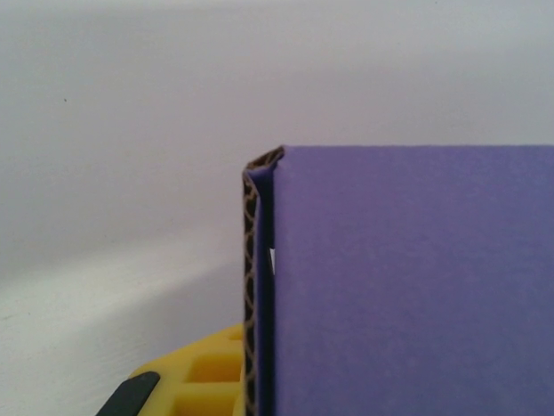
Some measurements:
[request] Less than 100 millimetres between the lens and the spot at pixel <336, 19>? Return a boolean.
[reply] false
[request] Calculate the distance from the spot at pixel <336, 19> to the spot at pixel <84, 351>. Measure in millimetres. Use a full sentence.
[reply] Measured in 3D, the distance from the spot at pixel <336, 19> to the spot at pixel <84, 351> is 255 millimetres.
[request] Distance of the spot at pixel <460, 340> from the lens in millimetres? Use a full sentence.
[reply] The estimated depth of the spot at pixel <460, 340> from the camera is 48 millimetres.
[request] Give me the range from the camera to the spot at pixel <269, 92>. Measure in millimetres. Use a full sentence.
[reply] In this image, the depth of the spot at pixel <269, 92> is roughly 218 millimetres.
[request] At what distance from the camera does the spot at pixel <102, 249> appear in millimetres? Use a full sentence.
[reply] The depth at the spot at pixel <102, 249> is 170 millimetres.
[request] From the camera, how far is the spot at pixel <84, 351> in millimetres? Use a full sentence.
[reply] The camera sees the spot at pixel <84, 351> at a depth of 161 millimetres.
